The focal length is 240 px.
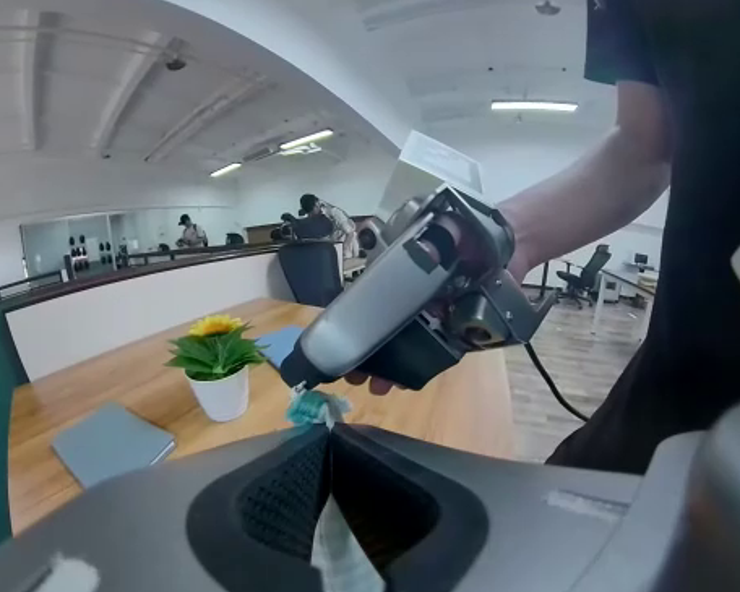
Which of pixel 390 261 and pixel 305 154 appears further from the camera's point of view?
pixel 305 154

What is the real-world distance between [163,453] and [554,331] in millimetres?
3395

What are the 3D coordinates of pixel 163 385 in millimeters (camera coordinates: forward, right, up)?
(397, -439, -195)

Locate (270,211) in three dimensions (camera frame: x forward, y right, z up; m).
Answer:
(5.317, -2.315, 2.027)

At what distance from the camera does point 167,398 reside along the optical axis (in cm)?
36.4

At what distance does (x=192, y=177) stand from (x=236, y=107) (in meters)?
2.621

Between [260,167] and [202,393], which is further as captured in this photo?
[260,167]

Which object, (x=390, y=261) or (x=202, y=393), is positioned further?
(x=202, y=393)

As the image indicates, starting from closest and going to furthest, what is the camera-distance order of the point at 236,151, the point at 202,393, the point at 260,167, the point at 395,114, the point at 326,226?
the point at 202,393 < the point at 326,226 < the point at 395,114 < the point at 236,151 < the point at 260,167

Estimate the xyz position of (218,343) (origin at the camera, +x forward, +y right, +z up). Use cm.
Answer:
(34.0, -23.9, -7.6)

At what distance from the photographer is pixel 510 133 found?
3631 millimetres

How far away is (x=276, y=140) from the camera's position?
14.197ft

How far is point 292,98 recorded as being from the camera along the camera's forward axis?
3.133 m

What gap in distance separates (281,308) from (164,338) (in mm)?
438

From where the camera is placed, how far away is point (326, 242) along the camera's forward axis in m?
1.455

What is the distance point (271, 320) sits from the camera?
2.627 feet

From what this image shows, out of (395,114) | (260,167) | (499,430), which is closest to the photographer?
(499,430)

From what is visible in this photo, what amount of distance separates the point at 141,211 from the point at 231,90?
330.8cm

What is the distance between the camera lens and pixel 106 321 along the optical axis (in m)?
0.478

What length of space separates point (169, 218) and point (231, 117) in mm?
2756

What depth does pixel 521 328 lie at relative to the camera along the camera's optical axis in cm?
15.2

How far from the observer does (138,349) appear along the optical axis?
0.518 m

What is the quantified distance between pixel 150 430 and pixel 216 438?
118mm
